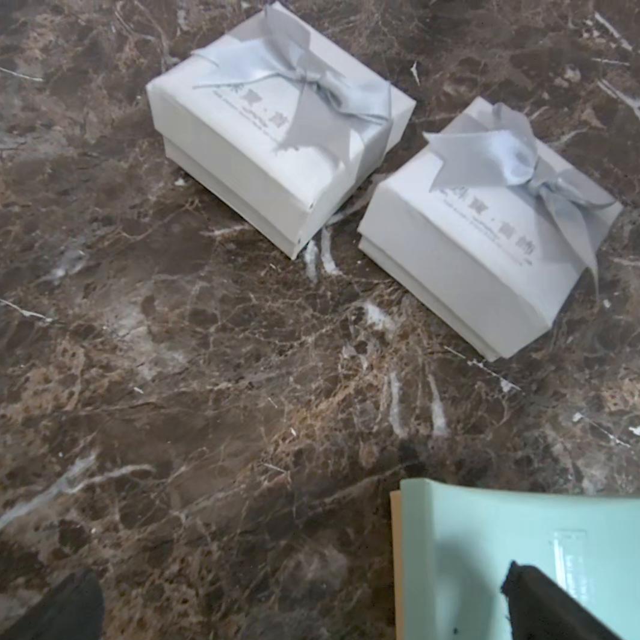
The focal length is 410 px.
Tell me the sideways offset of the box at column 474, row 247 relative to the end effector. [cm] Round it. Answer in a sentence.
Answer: I need to move sideways to line up with the box at column 474, row 247, and the move is 6 centimeters to the right.
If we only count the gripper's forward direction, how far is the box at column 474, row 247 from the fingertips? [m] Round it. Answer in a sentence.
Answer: For the fingertips to be even with the box at column 474, row 247, the arm must advance 0.08 meters.
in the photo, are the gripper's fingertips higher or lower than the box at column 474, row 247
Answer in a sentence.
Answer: In the photo, the gripper's fingertips appear lower than the box at column 474, row 247.
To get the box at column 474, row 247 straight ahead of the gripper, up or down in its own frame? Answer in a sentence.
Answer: In the end effector's frame, pointing straight at the box at column 474, row 247 requires the gripper to move up.
